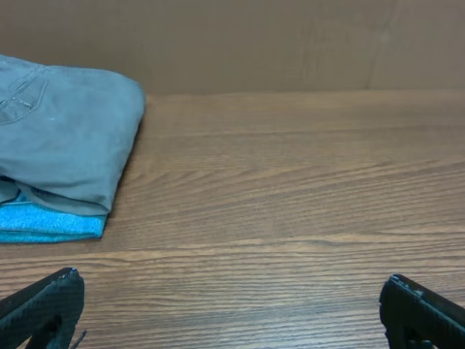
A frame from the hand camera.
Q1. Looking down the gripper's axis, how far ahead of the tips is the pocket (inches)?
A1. 10.6

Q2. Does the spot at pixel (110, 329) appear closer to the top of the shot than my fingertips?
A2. no

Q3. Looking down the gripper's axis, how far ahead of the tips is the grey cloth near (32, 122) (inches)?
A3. 9.9

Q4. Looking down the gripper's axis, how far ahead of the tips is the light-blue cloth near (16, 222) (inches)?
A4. 6.7

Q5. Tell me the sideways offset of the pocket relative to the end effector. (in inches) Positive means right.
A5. -9.4

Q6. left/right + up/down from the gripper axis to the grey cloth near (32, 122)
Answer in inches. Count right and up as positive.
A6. -8.5, -0.9

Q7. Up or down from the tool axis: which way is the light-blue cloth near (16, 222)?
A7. down

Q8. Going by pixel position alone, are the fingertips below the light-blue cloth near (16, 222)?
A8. yes

